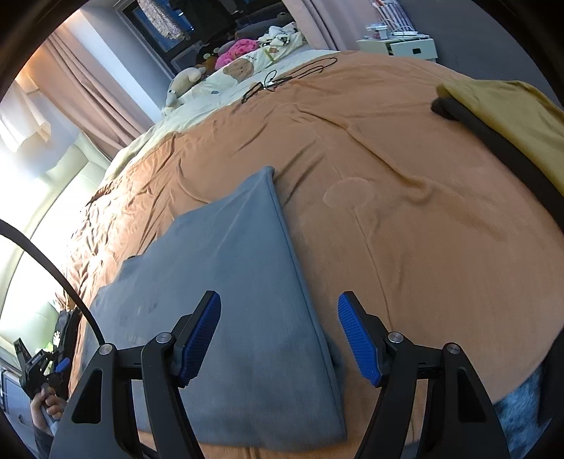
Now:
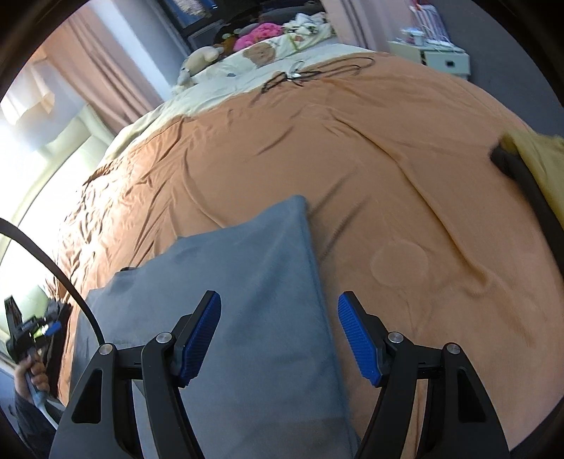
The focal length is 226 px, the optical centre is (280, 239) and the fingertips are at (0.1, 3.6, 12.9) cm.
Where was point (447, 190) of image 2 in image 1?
[387, 137]
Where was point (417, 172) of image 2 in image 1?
[362, 131]
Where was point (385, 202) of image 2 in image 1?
[335, 156]
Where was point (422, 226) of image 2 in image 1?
[364, 165]
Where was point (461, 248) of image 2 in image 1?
[398, 170]
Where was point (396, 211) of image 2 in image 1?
[343, 160]
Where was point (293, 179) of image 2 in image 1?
[266, 159]
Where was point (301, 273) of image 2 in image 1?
[268, 216]
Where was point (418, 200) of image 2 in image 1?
[362, 149]
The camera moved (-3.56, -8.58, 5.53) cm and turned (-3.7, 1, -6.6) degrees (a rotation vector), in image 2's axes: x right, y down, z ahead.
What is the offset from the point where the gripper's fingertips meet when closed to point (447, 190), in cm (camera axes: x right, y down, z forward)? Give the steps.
In image 1: (387, 137)
Lens distortion: too large to triangulate
Depth: about 21.6 cm
Right of the camera: about 20.3 cm
Down from the camera: about -6.0 cm
Offset = (right, down, depth) - fingertips = (20.3, -6.0, 21.6) - (0.1, 3.6, 12.9) = (20.2, -9.6, 8.7) cm
If I closed now, would that point be between the fingertips? no
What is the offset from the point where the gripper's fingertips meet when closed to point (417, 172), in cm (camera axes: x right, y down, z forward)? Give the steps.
In image 1: (362, 131)
Lens distortion: too large to triangulate
Depth: about 24.9 cm
Right of the camera: about 18.1 cm
Down from the camera: about -8.8 cm
Offset = (right, down, depth) - fingertips = (18.1, -8.8, 24.9) - (0.1, 3.6, 12.9) = (18.0, -12.4, 12.0) cm
If I closed now, would that point be between the fingertips? no
